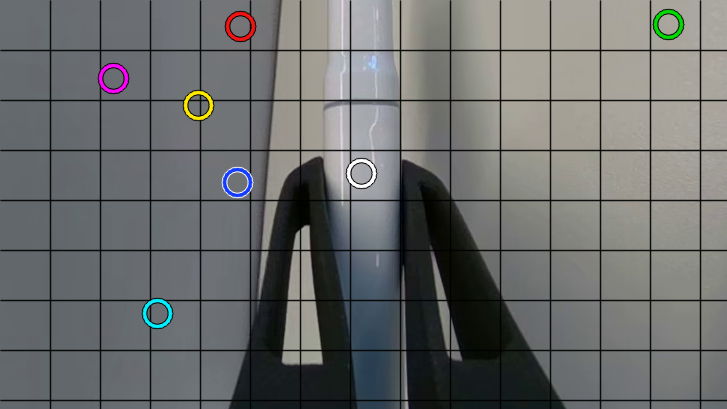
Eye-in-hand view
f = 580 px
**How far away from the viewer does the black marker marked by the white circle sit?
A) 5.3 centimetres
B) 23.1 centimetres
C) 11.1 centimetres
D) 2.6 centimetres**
C

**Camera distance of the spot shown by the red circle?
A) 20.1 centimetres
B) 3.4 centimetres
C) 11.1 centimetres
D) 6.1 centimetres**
A

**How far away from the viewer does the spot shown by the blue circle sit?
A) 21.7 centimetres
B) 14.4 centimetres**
A

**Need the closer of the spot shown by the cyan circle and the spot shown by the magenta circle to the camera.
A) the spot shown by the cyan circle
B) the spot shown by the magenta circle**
B

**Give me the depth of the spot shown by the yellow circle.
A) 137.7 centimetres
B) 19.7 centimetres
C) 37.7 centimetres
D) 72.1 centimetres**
B

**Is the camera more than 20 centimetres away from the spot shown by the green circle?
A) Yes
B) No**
B

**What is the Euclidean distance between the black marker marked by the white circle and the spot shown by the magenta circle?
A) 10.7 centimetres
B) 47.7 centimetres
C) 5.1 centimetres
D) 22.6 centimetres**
A

